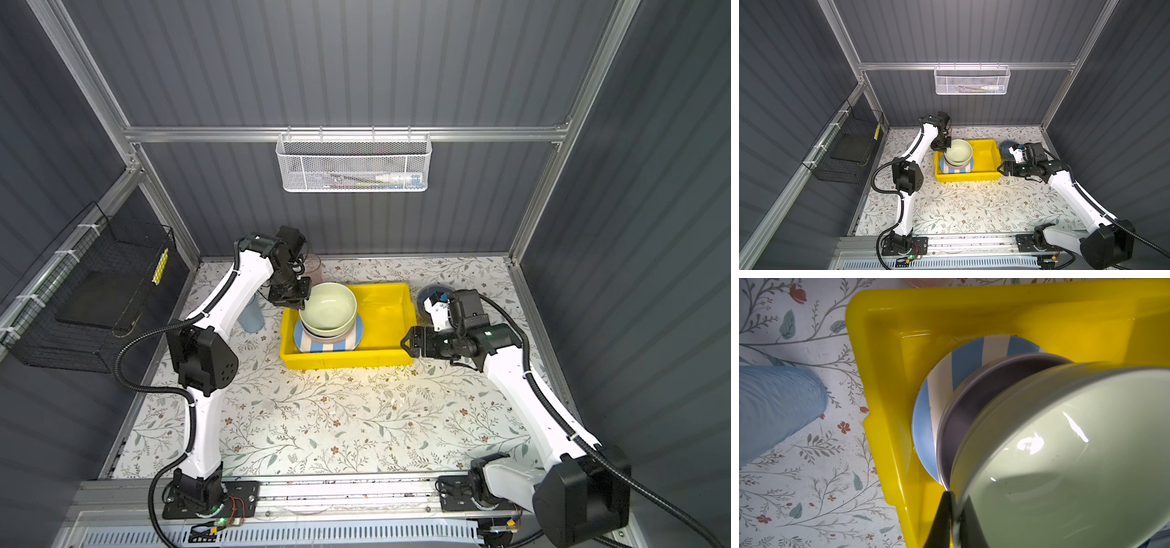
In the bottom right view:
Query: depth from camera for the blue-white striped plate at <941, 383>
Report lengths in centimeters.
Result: Roughly 17.2 centimeters.
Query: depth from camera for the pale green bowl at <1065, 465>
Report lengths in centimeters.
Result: Roughly 13.6 centimeters.
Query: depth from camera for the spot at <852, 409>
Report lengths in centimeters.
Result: Roughly 21.2 centimeters.
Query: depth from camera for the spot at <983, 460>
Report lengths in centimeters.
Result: Roughly 6.5 centimeters.
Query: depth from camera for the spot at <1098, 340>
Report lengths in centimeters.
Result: Roughly 22.5 centimeters.
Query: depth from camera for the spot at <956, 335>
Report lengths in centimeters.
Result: Roughly 19.8 centimeters.
